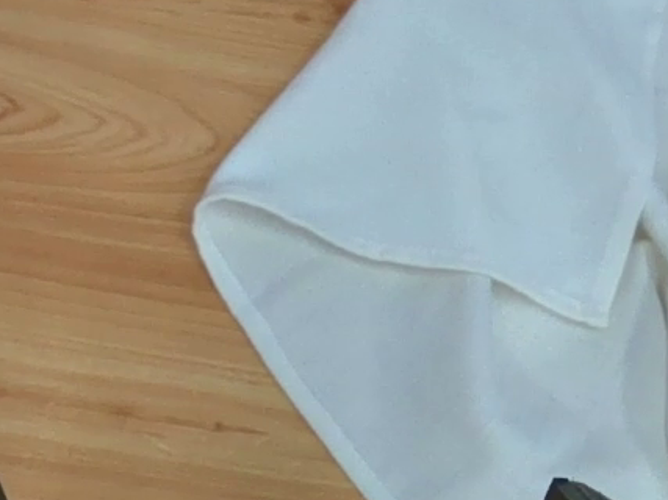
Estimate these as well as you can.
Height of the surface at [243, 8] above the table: 0 centimeters
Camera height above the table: 38 centimeters
